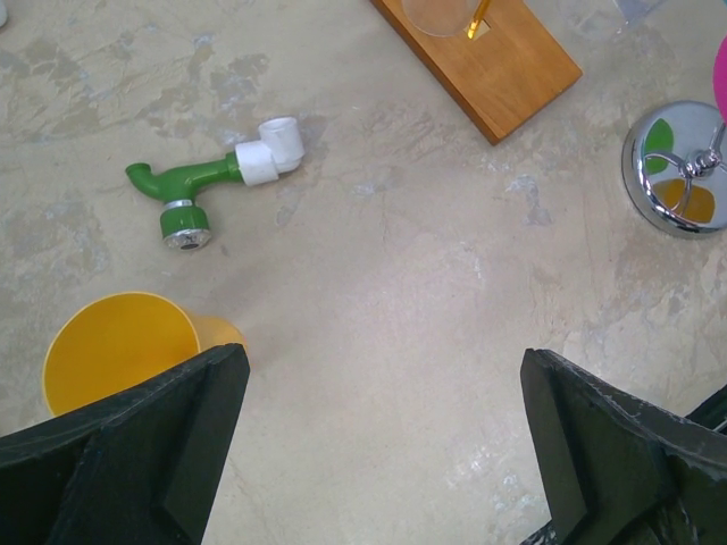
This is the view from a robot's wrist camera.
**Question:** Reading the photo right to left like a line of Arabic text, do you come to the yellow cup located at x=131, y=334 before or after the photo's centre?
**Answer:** after

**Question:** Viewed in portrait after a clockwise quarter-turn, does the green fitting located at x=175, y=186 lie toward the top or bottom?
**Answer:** top

